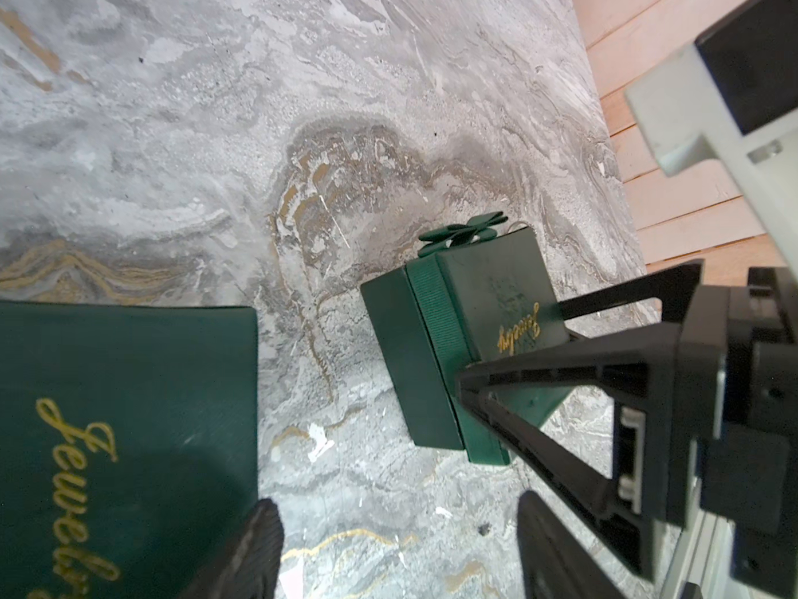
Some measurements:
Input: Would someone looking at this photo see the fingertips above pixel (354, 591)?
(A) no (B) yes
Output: B
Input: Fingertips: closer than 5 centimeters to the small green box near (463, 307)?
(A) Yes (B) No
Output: B
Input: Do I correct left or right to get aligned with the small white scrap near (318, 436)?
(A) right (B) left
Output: B
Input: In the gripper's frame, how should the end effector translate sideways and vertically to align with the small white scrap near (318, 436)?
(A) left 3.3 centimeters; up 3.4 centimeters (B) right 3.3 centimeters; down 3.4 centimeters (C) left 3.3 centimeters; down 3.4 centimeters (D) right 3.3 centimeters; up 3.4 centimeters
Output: C
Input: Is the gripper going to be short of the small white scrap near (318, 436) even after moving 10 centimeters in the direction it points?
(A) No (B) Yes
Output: A
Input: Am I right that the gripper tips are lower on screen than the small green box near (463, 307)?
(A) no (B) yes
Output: B
